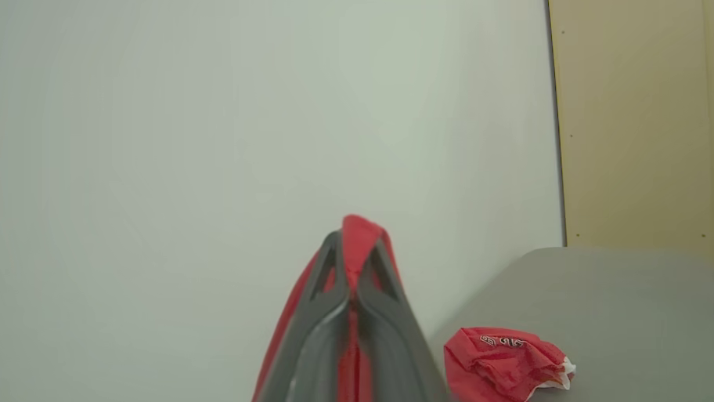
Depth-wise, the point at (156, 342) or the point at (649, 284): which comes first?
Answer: Closer: the point at (156, 342)
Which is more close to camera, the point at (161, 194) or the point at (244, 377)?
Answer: Pretty sure it's the point at (161, 194).
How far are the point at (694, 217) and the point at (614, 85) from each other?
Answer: I get 66.1 centimeters.
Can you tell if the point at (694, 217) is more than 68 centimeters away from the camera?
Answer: yes
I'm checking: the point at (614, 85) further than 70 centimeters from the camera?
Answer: yes
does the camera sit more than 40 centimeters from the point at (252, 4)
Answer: yes
